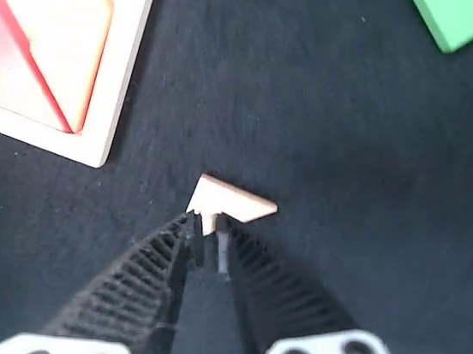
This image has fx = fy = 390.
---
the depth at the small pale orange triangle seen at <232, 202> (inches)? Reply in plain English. Roughly 6.4 in from the viewpoint.
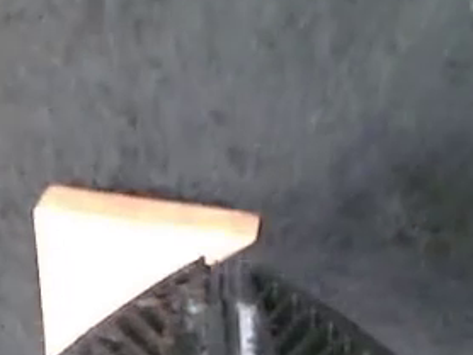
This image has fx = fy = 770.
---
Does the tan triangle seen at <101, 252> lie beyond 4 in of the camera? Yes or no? yes
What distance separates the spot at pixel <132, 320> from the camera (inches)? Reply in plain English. It's about 4.4 in away.
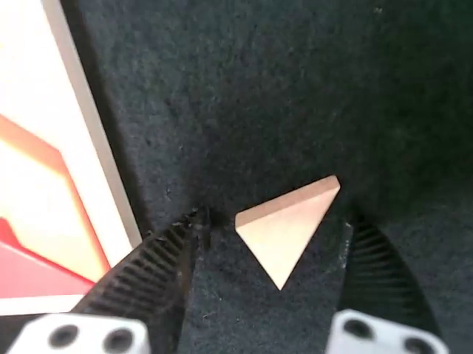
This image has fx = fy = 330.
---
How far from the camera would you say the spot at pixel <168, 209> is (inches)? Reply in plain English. Around 4.5 in.
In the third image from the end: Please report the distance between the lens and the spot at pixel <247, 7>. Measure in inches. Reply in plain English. The spot at pixel <247, 7> sits about 5.7 in away.
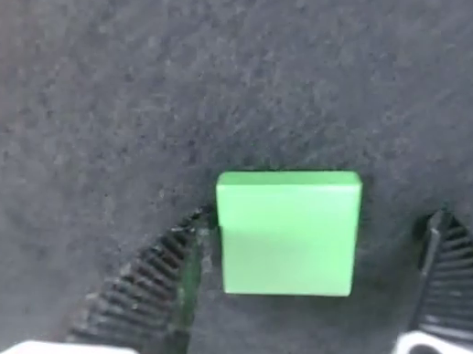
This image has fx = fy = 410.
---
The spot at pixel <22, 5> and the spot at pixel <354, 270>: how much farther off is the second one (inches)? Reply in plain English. I'd say 1.3 in.
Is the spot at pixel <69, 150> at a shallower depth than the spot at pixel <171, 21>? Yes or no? no
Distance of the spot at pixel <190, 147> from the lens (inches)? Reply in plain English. It's 4.6 in away.
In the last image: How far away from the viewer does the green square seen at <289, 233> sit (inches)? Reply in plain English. The camera is 4.8 in from the green square seen at <289, 233>.
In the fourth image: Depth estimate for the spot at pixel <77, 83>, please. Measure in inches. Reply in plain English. That's 4.4 in.
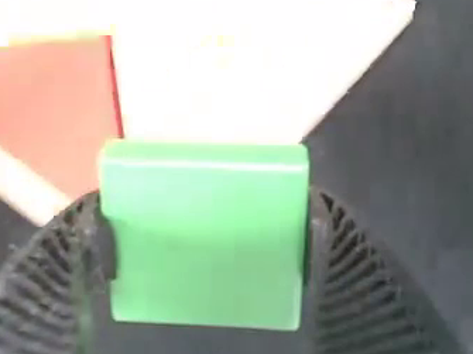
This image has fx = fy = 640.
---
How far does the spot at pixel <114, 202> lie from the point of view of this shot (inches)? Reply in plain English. It's 4.7 in away.
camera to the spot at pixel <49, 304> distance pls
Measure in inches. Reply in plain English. 3.8 in, roughly.
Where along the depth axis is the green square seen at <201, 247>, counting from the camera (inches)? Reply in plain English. That's 4.8 in.
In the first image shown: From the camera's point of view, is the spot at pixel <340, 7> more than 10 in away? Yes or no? no
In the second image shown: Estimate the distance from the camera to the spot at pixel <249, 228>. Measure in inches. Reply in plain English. About 4.9 in.
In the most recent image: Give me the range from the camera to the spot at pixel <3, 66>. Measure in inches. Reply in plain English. It's about 7.3 in away.
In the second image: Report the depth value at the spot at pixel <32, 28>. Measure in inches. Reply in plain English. It's 4.5 in away.
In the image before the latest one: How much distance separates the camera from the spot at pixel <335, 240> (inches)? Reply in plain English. I'd say 4.8 in.
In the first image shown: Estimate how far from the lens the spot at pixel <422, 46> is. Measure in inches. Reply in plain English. Its depth is about 5.8 in.
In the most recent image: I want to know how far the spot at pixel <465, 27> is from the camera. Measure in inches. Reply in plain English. Depth: 7.3 in.
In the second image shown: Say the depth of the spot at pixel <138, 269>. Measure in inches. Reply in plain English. Somewhere near 5.1 in.
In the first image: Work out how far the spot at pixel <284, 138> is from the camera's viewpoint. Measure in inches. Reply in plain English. Estimated at 6.3 in.
